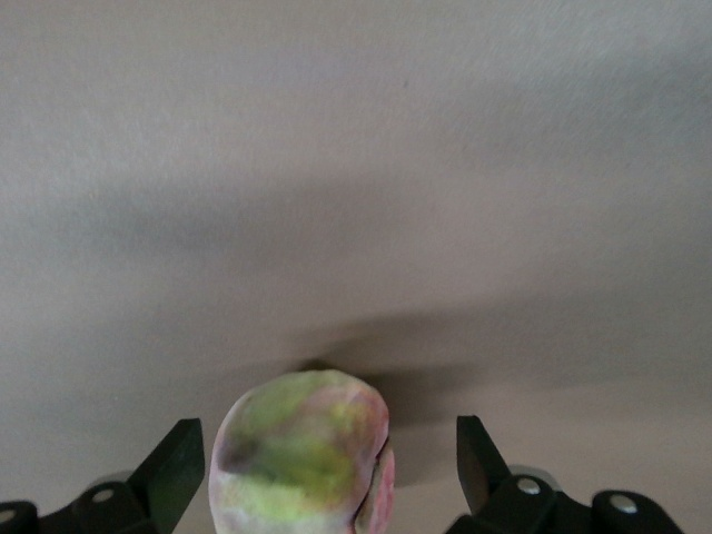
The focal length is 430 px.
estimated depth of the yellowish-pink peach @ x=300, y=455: 6 inches.
